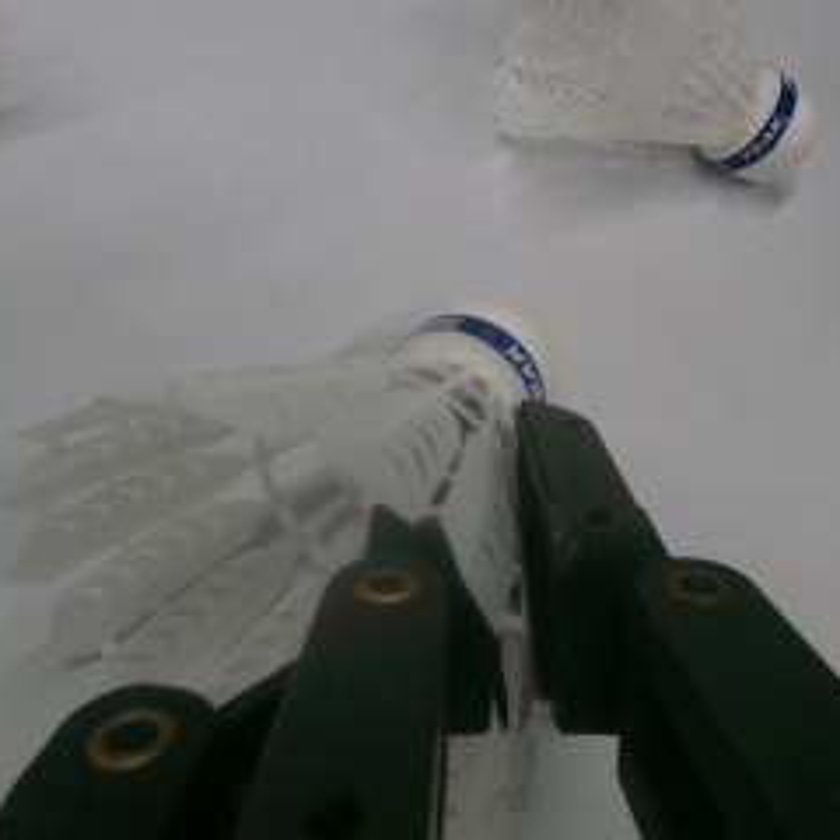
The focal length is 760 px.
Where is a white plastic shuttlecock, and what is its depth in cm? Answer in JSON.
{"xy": [684, 78], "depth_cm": 17.5}
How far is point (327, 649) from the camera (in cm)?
6.3
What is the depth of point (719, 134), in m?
0.189
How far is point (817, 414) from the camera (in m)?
0.168
